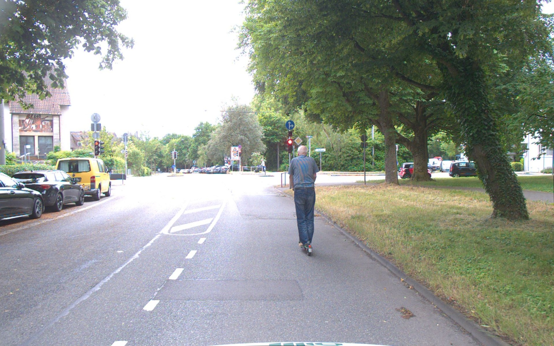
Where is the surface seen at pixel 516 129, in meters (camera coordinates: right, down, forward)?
(3.28, -0.54, 6.50)

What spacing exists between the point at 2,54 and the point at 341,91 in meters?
14.9

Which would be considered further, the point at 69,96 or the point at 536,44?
the point at 69,96

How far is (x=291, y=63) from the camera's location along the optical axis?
12.2m

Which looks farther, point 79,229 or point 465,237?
point 79,229

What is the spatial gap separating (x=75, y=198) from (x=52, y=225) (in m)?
6.19

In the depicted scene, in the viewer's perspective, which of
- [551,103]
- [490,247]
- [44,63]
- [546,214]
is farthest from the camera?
[44,63]

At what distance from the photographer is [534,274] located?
5.76 meters

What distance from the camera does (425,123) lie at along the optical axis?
3065 cm

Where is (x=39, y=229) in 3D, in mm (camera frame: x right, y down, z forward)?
(-6116, 1415, 11760)

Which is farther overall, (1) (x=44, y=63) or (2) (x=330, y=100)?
(2) (x=330, y=100)

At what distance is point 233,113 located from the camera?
69481 millimetres

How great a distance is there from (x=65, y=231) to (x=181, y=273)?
5.93m

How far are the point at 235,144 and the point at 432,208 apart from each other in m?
63.7

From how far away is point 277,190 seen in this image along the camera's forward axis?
2922cm

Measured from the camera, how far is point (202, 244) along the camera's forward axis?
927 cm

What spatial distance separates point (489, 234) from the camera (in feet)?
26.9

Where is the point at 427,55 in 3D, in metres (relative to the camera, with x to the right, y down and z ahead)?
(2.94, -2.21, 9.42)

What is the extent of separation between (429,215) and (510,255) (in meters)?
4.58

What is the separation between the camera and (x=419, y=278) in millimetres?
6212

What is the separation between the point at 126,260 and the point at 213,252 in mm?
1535

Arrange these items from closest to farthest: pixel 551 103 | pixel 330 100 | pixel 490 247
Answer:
pixel 551 103, pixel 490 247, pixel 330 100

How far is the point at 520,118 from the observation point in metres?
6.51
